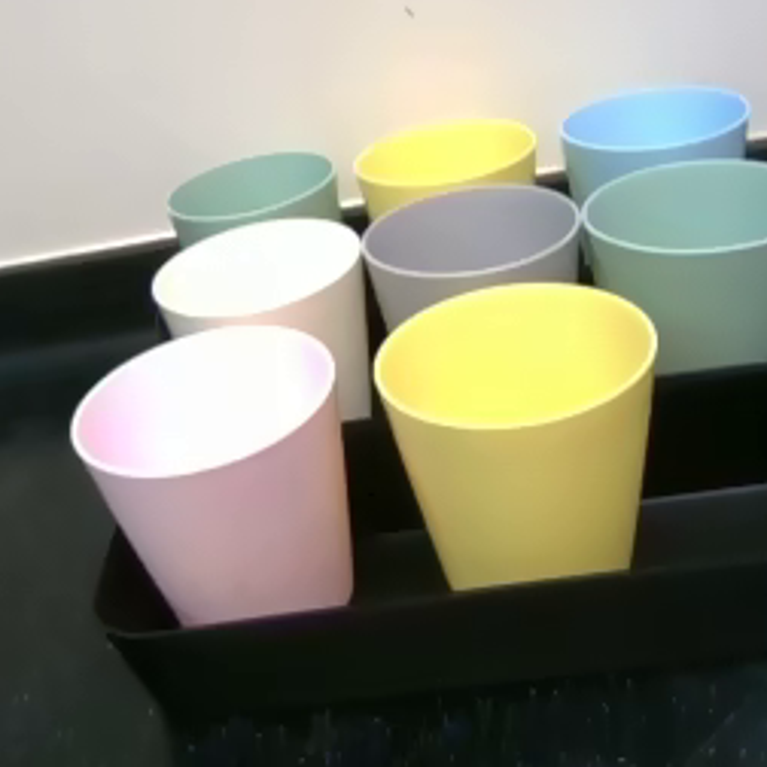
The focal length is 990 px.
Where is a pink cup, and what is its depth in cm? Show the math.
Location: (208, 421)
Edge pixels: (193, 335), (233, 618)
Span in the image = √((233 - 193)² + (618 - 335)²) = 286 px
Actual span ≈ 8.8 cm
Depth = focal length × actual span / span in the image = 990 × 8.8 / 286 = 30.5 cm
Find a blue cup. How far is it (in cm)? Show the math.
Location: (628, 123)
Edge pixels: (568, 158), (747, 106)
Span in the image = √((747 - 568)² + (158 - 106)²) = 186 px
Actual span ≈ 7.5 cm
Depth = focal length × actual span / span in the image = 990 × 7.5 / 186 = 39.9 cm
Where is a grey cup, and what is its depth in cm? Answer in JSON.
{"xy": [473, 238], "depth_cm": 39.5}
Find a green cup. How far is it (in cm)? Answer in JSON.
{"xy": [735, 281], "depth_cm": 31.8}
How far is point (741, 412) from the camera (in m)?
0.320
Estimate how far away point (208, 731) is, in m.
0.298
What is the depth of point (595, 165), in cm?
38.4
